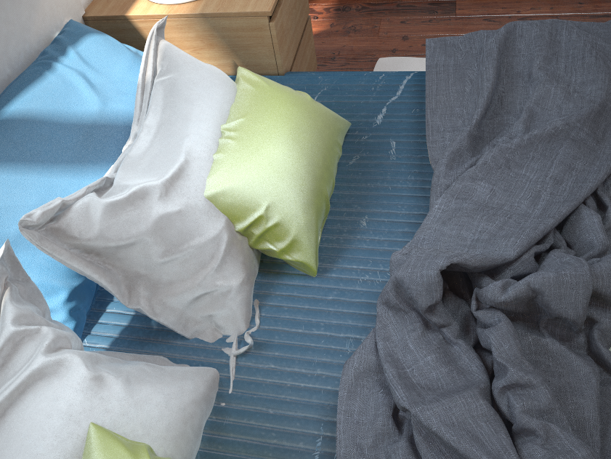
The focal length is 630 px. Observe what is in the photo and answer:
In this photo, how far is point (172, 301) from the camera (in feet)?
4.08

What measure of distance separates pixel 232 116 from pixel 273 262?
1.10ft

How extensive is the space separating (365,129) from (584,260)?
72 centimetres

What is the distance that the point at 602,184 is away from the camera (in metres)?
1.26

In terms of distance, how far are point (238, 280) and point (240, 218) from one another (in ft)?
0.40

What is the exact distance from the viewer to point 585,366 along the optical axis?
1.02 m

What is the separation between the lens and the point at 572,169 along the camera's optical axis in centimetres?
126

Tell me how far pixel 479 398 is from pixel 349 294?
0.38 m

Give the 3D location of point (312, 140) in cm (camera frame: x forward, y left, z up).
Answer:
(140, -1, 20)

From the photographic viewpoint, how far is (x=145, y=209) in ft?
3.92

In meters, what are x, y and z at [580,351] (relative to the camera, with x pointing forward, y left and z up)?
(1.07, -0.43, -0.19)

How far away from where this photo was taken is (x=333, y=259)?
1.37 metres

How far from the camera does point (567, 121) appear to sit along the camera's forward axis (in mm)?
1316

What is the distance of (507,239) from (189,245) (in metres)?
0.58

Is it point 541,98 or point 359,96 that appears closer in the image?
point 541,98

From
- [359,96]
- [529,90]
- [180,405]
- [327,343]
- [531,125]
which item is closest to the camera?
[180,405]

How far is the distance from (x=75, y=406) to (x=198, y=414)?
22 cm

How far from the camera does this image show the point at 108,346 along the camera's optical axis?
1299mm

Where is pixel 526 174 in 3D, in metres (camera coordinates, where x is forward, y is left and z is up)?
(1.28, -0.44, 0.11)

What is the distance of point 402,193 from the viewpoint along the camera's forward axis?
57.8 inches

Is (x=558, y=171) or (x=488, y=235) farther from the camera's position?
(x=558, y=171)

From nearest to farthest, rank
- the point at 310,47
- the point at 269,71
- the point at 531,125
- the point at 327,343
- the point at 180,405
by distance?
1. the point at 180,405
2. the point at 327,343
3. the point at 531,125
4. the point at 269,71
5. the point at 310,47

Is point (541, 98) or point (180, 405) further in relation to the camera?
point (541, 98)
